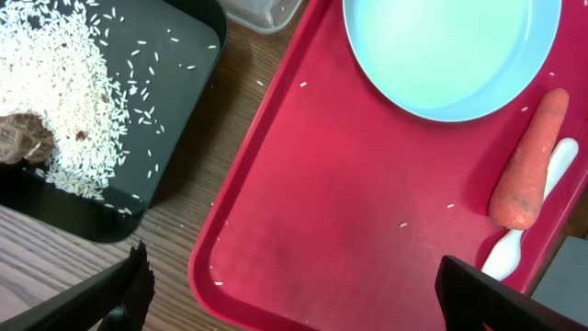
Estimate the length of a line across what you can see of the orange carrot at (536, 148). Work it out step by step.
Actual span ~ 13.2 cm
Edge pixels: (507, 226), (559, 89)
Span in pixels = sqrt((559 - 507)**2 + (226 - 89)**2) = 147 px
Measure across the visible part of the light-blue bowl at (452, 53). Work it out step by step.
Actual span ~ 16.0 cm
Edge pixels: (358, 61), (543, 61)
Span in pixels = 543 - 358 = 185 px
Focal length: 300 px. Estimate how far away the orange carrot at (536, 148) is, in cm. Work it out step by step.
Depth = focal length * actual span / span in pixels = 300 * 13.2 / 147 = 26.9 cm
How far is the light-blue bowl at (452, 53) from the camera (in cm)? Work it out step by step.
Depth = focal length * actual span / span in pixels = 300 * 16.0 / 185 = 25.9 cm
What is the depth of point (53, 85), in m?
0.21
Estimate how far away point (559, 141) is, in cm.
28.3
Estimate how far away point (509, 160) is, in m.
0.27
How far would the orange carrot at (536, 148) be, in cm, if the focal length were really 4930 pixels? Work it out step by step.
Depth = focal length * actual span / span in pixels = 4930 * 13.2 / 147 = 442.7 cm
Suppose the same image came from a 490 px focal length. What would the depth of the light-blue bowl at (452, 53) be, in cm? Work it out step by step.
Depth = focal length * actual span / span in pixels = 490 * 16.0 / 185 = 42.4 cm
